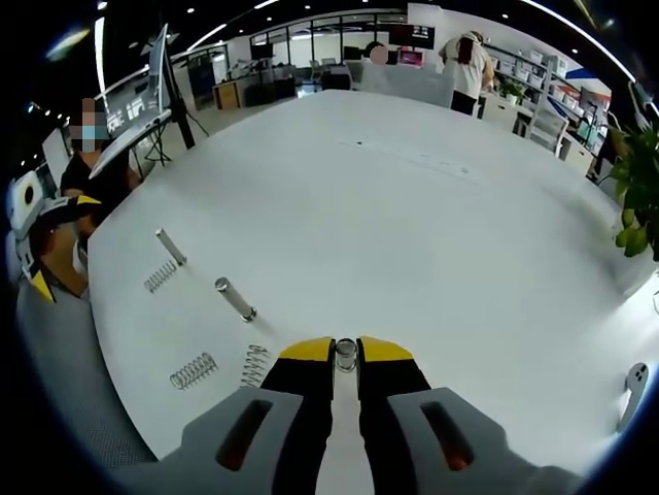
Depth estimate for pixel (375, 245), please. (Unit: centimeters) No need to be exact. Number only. 24
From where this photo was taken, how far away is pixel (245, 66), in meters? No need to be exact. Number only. 3.54
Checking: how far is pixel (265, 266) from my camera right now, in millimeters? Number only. 224
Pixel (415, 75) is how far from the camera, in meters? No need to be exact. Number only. 0.74
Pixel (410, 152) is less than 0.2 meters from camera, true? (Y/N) N
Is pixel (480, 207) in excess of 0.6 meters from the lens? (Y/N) N
